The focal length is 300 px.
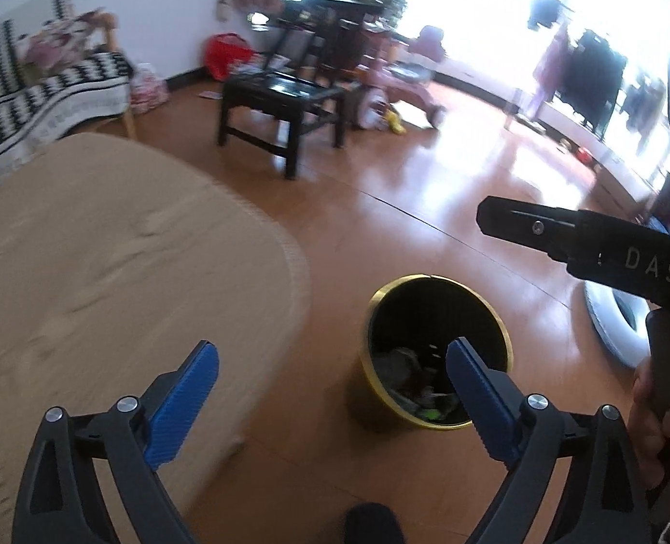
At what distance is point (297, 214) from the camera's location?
0.885m

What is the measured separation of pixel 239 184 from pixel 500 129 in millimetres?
2012

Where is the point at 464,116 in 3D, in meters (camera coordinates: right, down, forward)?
(0.972, -1.144, 1.828)

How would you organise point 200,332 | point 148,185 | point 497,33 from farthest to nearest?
point 497,33 → point 148,185 → point 200,332

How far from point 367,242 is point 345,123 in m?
0.566

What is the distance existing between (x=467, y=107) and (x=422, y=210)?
5.721ft

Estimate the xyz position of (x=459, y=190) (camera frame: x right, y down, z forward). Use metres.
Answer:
(0.524, -0.335, 1.128)

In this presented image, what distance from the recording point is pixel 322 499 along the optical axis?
17.32 inches

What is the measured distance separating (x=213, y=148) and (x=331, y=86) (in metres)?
0.537

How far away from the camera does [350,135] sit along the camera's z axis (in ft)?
4.169

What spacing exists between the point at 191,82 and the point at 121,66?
3.981 feet

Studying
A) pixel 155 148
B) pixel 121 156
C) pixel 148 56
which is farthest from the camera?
pixel 148 56

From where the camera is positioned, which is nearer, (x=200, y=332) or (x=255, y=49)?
(x=200, y=332)

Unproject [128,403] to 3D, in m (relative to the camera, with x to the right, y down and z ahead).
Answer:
(-0.058, 0.038, 0.062)

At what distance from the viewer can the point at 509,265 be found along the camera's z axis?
0.897 meters

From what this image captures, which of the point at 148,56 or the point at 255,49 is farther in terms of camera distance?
the point at 255,49

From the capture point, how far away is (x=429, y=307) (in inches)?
20.10

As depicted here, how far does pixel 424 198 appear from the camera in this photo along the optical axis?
1037mm

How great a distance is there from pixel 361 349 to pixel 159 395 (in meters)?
0.319

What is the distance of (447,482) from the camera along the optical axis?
47.7 centimetres

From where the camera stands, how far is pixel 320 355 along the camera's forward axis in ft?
2.063

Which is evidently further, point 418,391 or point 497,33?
point 497,33

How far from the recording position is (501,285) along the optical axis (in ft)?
2.737
